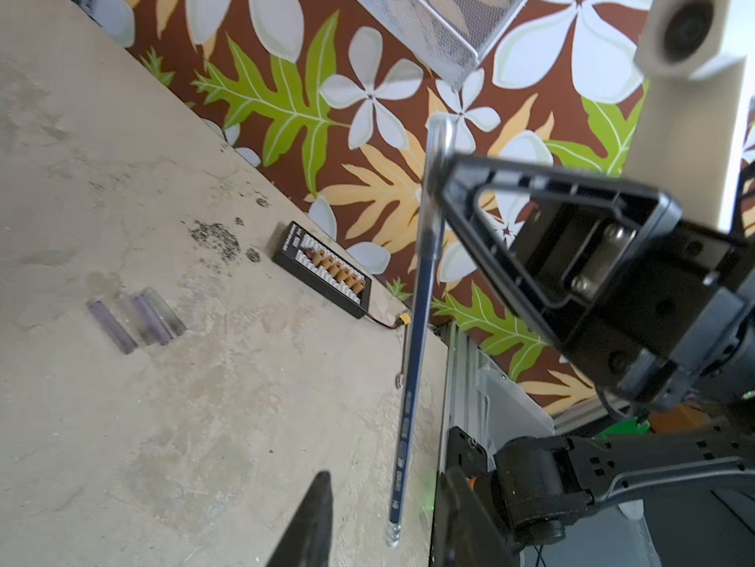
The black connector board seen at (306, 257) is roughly 5.5 centimetres across.
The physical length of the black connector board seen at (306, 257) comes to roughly 13.9 centimetres.
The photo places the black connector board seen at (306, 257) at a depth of 49.4 centimetres.
